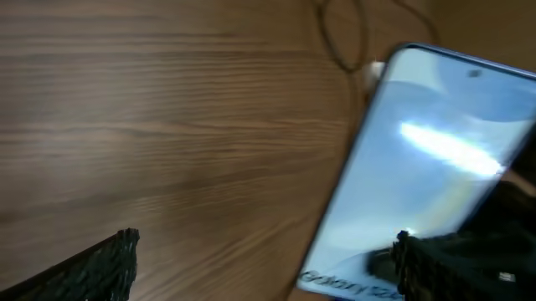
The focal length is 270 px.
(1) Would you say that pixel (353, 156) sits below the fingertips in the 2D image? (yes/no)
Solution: no
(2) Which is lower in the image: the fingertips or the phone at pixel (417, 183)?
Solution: the fingertips
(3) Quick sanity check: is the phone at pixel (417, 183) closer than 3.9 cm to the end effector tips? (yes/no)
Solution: no
